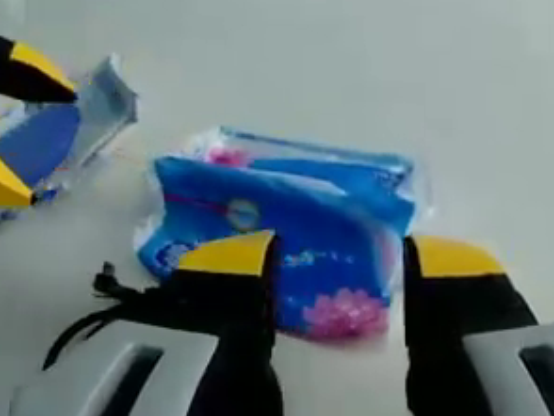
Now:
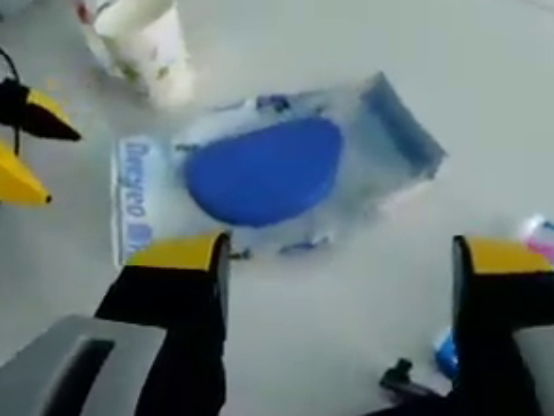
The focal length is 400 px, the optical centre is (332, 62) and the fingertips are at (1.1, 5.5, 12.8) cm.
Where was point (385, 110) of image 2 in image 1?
[107, 83]
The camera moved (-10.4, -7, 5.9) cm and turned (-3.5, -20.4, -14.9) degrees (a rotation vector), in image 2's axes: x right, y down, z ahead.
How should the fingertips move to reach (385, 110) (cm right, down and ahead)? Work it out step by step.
Same point in image 1: (107, 83)
Lens distortion: too large to triangulate
Depth ~ 27.1 cm
Right of the camera = (x - centre x) * depth / focal length = (385 - 332) * 27.1 / 400 = 3.6 cm
Down from the camera = (y - centre y) * depth / focal length = (110 - 62) * 27.1 / 400 = 3.3 cm
From the fingertips = (right, down, depth) - fingertips = (3.6, 3.3, 27.1) - (1.1, 5.5, 12.8) = (2.5, -2.2, 14.3) cm
Between the fingers? no
